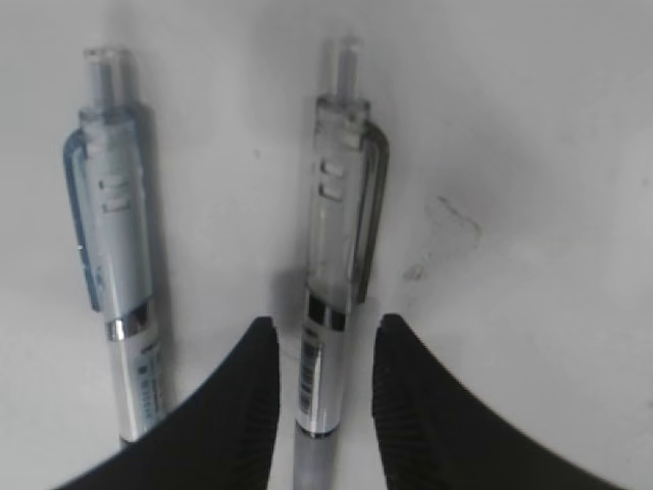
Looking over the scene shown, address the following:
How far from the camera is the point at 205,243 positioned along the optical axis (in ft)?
0.384

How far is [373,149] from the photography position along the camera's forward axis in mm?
107

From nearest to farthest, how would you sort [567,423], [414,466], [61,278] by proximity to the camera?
[414,466], [61,278], [567,423]

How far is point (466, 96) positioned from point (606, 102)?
2.9 cm

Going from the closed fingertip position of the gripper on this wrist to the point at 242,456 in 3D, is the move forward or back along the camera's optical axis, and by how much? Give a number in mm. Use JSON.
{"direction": "back", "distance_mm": 47}

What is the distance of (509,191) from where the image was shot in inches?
4.46

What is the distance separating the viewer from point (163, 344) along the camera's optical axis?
0.422 feet

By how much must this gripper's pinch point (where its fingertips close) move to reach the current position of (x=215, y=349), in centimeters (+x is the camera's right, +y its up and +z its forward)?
(-2.8, -0.7, 0.9)

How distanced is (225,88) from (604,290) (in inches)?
4.01

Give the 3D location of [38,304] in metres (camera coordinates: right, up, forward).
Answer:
(-0.071, -0.019, 0.123)

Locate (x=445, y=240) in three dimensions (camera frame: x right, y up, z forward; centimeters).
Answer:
(2.8, -0.3, 11.8)

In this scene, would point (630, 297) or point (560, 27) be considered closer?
point (560, 27)

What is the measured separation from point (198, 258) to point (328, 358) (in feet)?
0.127

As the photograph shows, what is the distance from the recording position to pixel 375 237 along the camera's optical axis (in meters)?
0.117

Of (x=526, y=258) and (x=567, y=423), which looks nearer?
(x=526, y=258)

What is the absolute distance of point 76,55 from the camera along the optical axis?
9.9cm

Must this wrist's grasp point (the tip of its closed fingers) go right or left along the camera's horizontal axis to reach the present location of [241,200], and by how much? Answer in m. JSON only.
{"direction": "left", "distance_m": 0.018}

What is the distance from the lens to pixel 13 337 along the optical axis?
0.418ft

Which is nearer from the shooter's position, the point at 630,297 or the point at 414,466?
the point at 414,466

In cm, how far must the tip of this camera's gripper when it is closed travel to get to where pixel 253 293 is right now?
2.0

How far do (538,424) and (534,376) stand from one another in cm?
1.8

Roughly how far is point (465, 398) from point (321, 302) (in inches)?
1.61

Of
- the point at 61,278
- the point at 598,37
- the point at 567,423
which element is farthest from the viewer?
the point at 567,423

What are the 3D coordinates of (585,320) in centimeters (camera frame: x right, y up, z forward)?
(6.5, -2.4, 12.9)

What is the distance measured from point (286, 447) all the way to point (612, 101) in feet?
0.400

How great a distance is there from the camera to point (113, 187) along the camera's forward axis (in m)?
0.101

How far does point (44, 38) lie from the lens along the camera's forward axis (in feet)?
0.319
